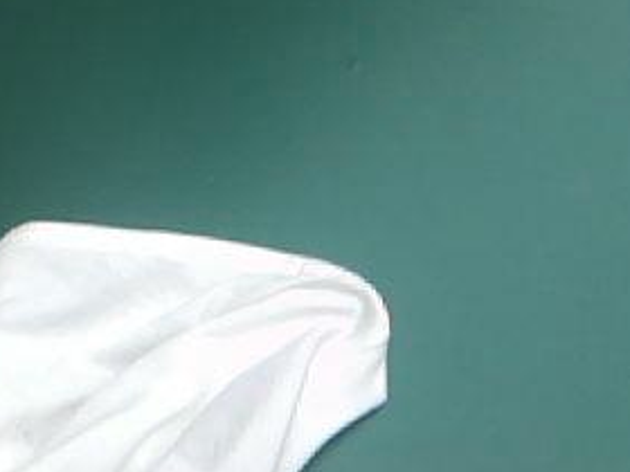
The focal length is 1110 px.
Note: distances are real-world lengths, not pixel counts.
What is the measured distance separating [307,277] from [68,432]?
0.347 feet

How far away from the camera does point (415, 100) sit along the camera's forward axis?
45.8 cm

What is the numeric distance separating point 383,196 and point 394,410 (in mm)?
87

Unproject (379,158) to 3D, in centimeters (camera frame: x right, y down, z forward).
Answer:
(2.6, -3.1, 44.7)

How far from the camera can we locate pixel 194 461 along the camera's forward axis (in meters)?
0.39

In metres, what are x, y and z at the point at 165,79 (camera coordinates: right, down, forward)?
(-0.061, -0.064, 0.457)

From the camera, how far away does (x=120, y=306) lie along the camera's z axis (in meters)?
0.42

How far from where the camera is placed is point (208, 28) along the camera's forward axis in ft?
1.53

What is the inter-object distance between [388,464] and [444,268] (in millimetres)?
80

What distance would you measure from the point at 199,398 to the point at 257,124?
0.12 metres

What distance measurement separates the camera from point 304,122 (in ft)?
1.48

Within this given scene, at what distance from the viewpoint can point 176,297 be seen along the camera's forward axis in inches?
16.45

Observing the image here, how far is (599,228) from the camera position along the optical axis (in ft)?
1.44

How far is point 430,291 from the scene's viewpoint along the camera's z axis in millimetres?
426

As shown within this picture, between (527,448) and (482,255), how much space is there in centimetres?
7.7

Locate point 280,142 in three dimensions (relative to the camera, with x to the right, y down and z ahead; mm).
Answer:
(-14, -37, 448)

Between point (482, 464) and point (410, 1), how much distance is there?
0.650ft

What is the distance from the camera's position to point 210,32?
466 mm
